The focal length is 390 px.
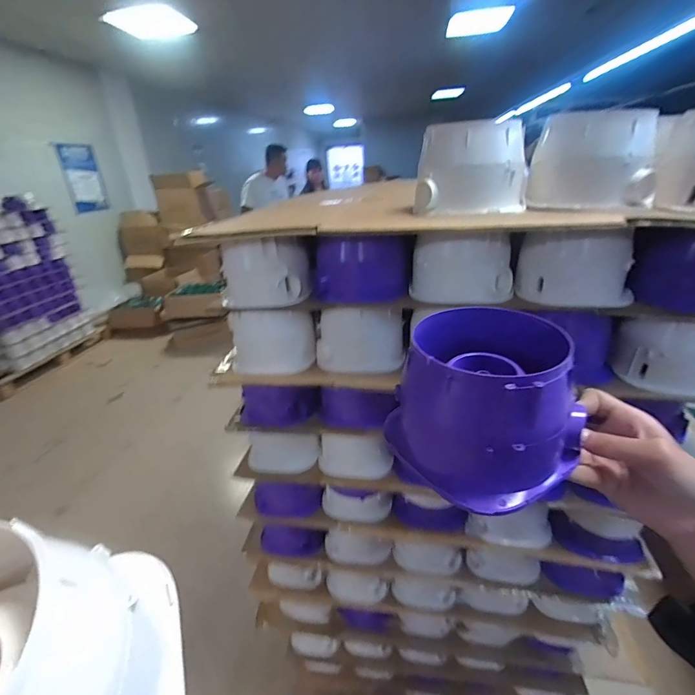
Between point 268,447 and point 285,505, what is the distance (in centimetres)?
12.6

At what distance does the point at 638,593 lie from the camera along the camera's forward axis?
695 millimetres

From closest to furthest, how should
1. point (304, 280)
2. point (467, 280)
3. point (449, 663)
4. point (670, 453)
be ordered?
point (670, 453) → point (467, 280) → point (304, 280) → point (449, 663)

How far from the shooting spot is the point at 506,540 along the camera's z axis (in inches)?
25.83

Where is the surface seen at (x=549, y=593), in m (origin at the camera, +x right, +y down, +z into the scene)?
(0.368, 0.448, 0.703)

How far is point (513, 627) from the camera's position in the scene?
2.707ft

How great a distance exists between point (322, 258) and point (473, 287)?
0.687ft

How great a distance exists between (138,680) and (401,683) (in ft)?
3.839

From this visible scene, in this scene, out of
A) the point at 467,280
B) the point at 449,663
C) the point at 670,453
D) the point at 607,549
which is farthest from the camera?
the point at 449,663

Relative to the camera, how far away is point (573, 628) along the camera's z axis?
29.98 inches

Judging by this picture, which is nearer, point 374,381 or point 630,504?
point 630,504

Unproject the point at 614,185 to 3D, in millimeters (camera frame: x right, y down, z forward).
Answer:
(307, -186, 443)

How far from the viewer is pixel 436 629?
879 mm

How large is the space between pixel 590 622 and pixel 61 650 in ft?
3.110

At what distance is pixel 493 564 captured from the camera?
0.723 m

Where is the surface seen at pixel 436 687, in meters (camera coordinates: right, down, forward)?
(0.247, 0.940, 1.066)

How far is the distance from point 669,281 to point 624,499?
438 mm

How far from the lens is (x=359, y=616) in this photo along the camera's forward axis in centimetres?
89.1

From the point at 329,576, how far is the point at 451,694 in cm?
61.9

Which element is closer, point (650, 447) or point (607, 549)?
point (650, 447)

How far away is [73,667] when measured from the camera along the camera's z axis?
146mm

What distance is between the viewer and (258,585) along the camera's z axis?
0.882 m

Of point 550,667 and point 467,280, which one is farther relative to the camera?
point 550,667
